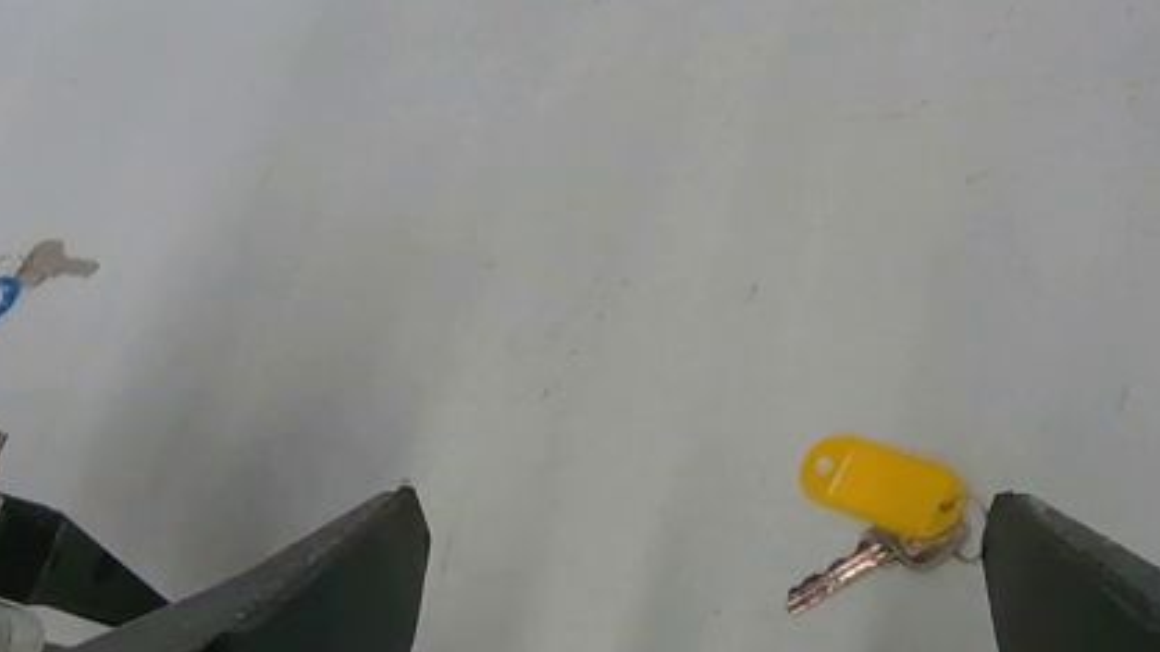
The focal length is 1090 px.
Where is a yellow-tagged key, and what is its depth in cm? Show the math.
Pixel: (911, 498)
Opposite edges: (806, 463), (962, 514)
Apparent span = √((962 − 806)² + (514 − 463)²) = 164 px
Actual span ≈ 4.7 cm
Depth = focal length × actual span ÷ apparent span = 1090 × 4.7 ÷ 164 = 31.2 cm
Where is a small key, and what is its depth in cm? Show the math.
Pixel: (875, 553)
Opposite edges: (794, 586), (961, 527)
Apparent span = √((961 − 794)² + (586 − 527)²) = 177 px
Actual span ≈ 4.8 cm
Depth = focal length × actual span ÷ apparent span = 1090 × 4.8 ÷ 177 = 29.6 cm
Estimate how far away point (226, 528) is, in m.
0.386
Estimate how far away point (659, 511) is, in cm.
32.4
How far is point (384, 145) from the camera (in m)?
0.454
